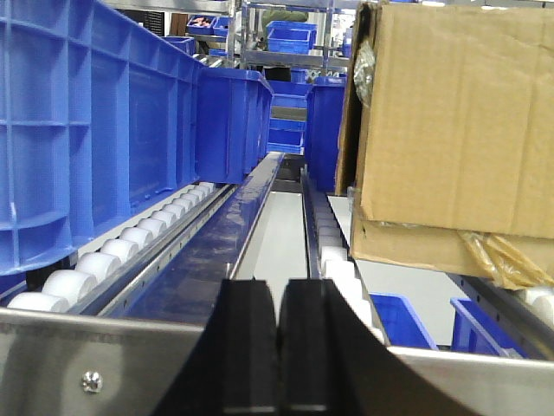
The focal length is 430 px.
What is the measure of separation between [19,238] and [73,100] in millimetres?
99

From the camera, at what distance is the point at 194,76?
609 mm

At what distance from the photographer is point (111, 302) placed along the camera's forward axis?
0.984ft

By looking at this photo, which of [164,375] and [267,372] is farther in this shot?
[164,375]

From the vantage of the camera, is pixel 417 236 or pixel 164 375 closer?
pixel 164 375

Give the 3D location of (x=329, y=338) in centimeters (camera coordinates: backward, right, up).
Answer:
(-9.0, 1.1, -3.0)

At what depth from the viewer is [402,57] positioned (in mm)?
319

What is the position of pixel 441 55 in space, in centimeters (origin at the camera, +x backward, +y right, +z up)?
(-31.6, 12.1, 10.1)

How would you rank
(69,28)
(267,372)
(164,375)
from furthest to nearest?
(69,28), (164,375), (267,372)

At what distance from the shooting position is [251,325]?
9.0 cm

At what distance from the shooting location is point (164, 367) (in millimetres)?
186

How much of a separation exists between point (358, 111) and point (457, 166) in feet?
0.310

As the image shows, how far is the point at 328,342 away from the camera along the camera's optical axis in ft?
0.294

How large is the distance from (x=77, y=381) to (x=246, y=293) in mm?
135

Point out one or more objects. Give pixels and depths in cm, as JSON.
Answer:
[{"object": "roller track", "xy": [130, 248], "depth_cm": 35.8}, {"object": "cardboard box", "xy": [451, 131], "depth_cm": 32.3}]

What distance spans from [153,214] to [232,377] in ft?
1.332

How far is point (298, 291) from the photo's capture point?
103 mm

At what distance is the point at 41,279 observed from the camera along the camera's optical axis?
298mm
